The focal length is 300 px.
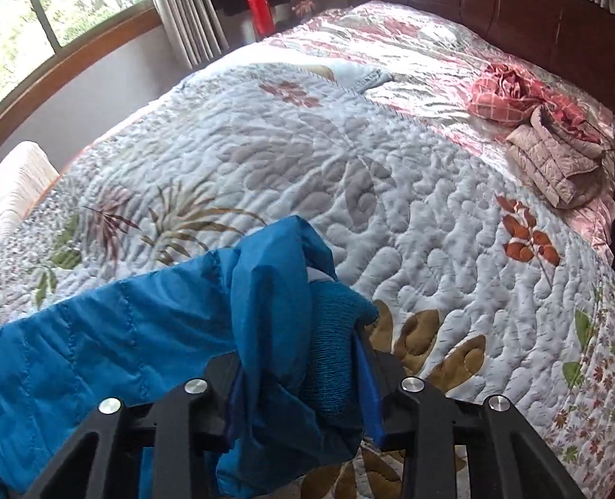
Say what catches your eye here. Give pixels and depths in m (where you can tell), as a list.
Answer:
- folded pink quilted jacket (554, 162)
- bed (400, 176): 0.234 m
- dark wooden headboard (521, 3)
- crumpled red-pink garment (506, 92): 0.661 m

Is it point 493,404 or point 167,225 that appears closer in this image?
point 493,404

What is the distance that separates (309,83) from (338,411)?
392mm

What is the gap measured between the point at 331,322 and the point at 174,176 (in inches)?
8.27

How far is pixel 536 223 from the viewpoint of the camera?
210 mm

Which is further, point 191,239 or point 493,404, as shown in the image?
point 191,239

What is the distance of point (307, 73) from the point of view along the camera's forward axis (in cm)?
38.5

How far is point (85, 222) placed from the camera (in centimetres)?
26.4

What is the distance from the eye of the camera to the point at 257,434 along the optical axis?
0.280 feet

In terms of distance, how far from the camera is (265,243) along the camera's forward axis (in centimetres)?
10.7

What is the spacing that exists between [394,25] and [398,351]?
1.54m

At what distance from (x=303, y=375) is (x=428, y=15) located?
1732 millimetres

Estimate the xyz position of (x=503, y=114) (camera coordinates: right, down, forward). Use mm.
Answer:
(596, -412, 690)

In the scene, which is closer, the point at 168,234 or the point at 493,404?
the point at 493,404

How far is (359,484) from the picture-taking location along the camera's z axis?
131mm

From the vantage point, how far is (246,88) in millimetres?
342

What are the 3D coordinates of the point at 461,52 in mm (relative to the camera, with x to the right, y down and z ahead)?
(692, -884, 978)

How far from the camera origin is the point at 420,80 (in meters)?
0.87
